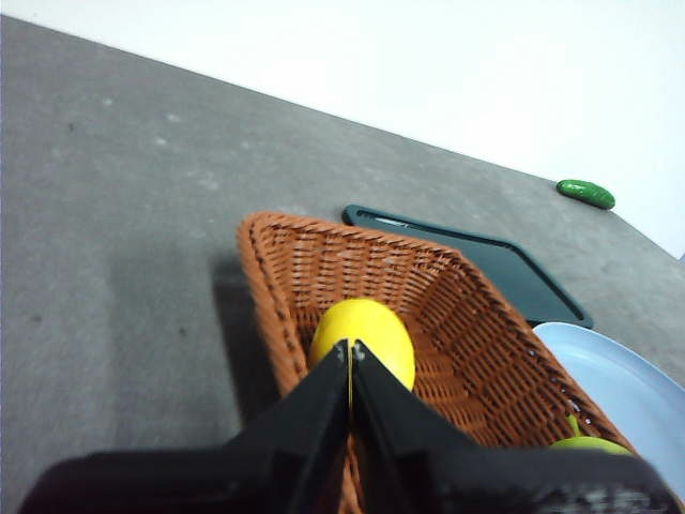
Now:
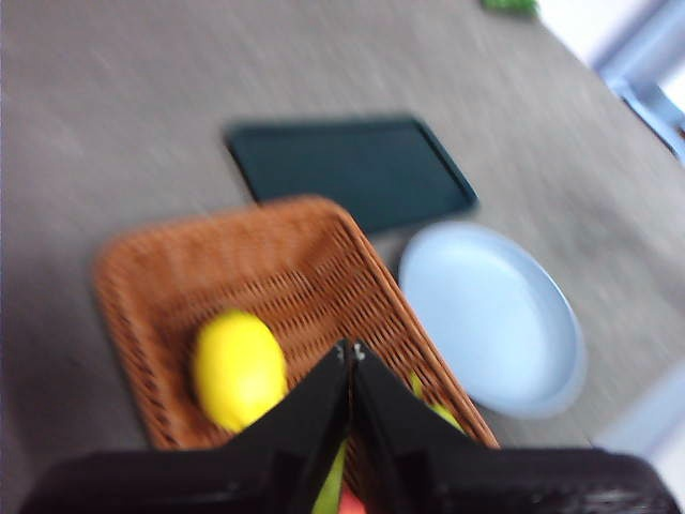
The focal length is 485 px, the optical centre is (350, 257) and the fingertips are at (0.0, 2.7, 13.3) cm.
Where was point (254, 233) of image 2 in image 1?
[378, 254]
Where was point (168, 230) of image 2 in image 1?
[308, 216]
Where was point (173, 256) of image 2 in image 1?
[306, 245]
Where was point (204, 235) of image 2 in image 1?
[337, 233]
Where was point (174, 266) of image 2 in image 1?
[305, 255]
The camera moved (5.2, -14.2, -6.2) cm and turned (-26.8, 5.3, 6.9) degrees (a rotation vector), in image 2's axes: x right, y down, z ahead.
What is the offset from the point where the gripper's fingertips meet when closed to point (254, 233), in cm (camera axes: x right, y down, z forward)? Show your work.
Match in image 1: (378, 254)
Lens distortion: small
With the camera's turn undone = (378, 254) rotated by (26.8, -5.3, -6.9) degrees = (317, 8)
Disparity in y = 8 - 233 = -225 px
Pixels from centre = 8 - 257 = -249 px
Depth = (focal length × move down - pixels from centre × move ahead) / disparity = (485 × (-14.2) - (-249) × (-6.2)) / (-225) = (-6887 - 1543.8) / (-225) = -8430.8 / (-225) = 37.5 cm
Right of the camera = (x - centre x) × depth / focal length = (254 - 350) × 37.5 / 485 = -7.4 cm
Down from the camera = (y - centre y) × depth / focal length = (233 - 257) × 37.5 / 485 = -1.9 cm
Offset = (right, down, depth) - fingertips = (-7.4, -1.9, 37.5) - (0.0, 2.7, 13.3) = (-7.4, -4.6, 24.2) cm
Between the fingers? no
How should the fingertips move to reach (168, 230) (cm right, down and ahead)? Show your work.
Match in image 1: (308, 216)
Lens distortion: small
With the camera's turn undone = (308, 216) rotated by (26.8, -5.3, -6.9) degrees = (229, -34)
Disparity in y = -34 - 230 = -264 px
Pixels from centre = -34 - 257 = -291 px
Depth = (focal length × move down - pixels from centre × move ahead) / disparity = (485 × (-14.2) - (-291) × (-6.2)) / (-264) = (-6887 - 1804.2) / (-264) = -8691.2 / (-264) = 32.9 cm
Right of the camera = (x - centre x) × depth / focal length = (168 - 350) × 32.9 / 485 = -12.3 cm
Down from the camera = (y - centre y) × depth / focal length = (230 - 257) × 32.9 / 485 = -1.8 cm
Offset = (right, down, depth) - fingertips = (-12.3, -1.8, 32.9) - (0.0, 2.7, 13.3) = (-12.3, -4.5, 19.6) cm
Between the fingers? no
